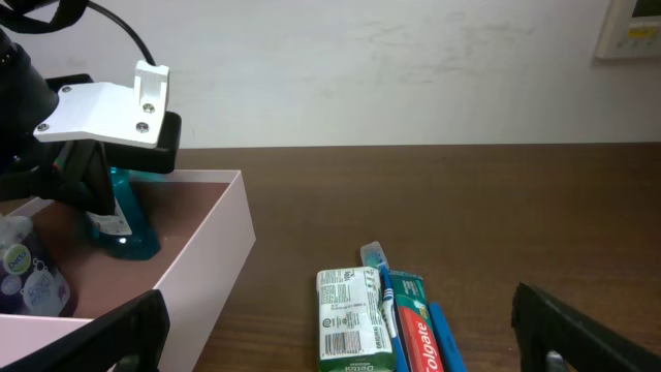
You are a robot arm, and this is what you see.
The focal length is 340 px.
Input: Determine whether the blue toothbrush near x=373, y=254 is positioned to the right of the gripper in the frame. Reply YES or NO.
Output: YES
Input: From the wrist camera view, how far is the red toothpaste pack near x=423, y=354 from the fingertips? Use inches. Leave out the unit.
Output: 7.3
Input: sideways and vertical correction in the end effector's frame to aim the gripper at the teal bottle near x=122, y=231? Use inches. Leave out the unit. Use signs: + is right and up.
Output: [-8.7, -4.8]
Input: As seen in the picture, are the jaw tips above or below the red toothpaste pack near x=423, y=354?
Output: above
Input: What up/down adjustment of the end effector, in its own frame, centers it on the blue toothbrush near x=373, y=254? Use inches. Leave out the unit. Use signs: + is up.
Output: -5.4
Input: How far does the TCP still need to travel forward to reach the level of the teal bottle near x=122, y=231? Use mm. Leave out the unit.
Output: 229
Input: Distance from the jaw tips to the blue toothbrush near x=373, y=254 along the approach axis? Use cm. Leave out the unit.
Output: 21.3
